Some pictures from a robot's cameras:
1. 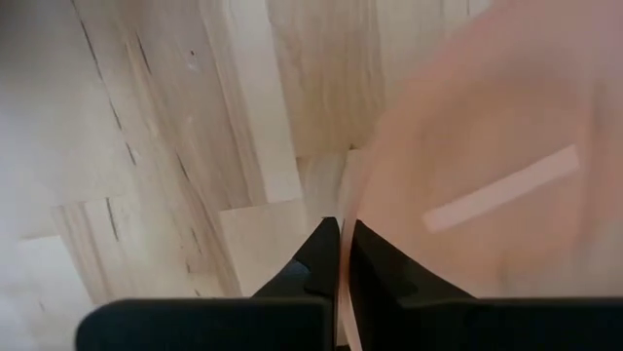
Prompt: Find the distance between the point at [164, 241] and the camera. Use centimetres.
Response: It's about 16.8 cm away.

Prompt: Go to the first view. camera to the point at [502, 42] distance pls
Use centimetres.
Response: Close to 13.3 cm.

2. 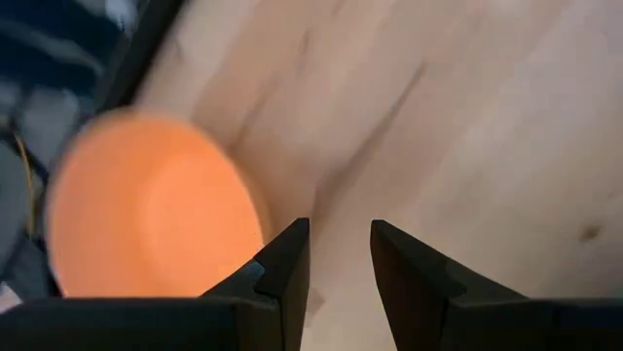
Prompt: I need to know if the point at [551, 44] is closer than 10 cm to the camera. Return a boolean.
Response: False

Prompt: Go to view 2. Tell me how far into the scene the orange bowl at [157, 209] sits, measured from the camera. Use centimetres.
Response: That's 26.1 cm.

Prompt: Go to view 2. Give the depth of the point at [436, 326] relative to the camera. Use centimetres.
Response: Close to 6.2 cm.

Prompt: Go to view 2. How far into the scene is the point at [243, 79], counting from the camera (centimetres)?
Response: About 23.3 cm from the camera.

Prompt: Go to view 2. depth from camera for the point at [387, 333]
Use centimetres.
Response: Somewhere near 22.0 cm.

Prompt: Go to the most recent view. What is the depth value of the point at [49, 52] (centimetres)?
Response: It's about 28.3 cm away.

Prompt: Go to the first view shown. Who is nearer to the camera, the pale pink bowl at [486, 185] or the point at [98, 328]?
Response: Going with the point at [98, 328].

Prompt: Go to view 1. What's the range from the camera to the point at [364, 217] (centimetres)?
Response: I'd estimate 15.6 cm.

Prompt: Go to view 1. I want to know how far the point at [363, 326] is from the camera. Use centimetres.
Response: Roughly 8.1 cm.

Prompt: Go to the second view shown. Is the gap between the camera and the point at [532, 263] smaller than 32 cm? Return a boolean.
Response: True

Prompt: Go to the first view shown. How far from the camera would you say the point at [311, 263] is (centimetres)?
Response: 7.2 cm from the camera.

